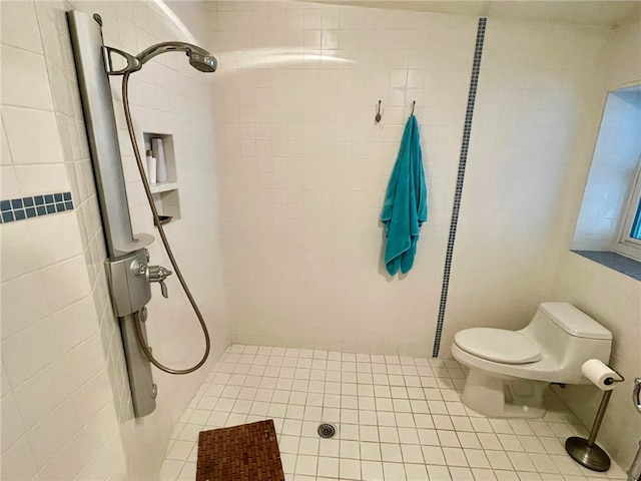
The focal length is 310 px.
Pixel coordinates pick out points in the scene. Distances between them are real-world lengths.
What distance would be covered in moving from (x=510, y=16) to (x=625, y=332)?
1790 mm

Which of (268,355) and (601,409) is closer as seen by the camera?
(601,409)

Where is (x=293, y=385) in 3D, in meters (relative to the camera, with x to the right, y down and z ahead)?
(-0.18, 0.97, 2.07)

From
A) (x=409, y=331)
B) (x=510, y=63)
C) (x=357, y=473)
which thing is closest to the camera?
(x=357, y=473)

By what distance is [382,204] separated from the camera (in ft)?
6.85

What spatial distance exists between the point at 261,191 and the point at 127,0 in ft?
3.82

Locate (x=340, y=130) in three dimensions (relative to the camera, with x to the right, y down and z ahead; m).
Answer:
(0.13, -0.71, 1.99)

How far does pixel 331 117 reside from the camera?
197 centimetres

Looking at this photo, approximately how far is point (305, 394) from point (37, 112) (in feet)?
6.25

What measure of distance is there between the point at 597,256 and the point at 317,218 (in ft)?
5.74

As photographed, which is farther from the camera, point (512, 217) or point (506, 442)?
point (512, 217)

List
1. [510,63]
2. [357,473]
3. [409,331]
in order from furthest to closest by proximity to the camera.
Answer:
[409,331] → [510,63] → [357,473]

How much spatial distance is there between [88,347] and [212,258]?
1.30m

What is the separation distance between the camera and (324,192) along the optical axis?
210cm

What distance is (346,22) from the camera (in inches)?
71.6

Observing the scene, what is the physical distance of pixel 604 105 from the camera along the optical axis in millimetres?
1801

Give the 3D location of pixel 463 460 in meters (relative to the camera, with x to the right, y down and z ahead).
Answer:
(0.73, 1.13, 1.58)

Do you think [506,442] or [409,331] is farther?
[409,331]

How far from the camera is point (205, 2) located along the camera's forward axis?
1843mm

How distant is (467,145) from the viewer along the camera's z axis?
1.94m

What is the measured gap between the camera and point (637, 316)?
150 cm

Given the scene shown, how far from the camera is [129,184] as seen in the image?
1250 mm

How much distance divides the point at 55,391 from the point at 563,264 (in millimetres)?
2598
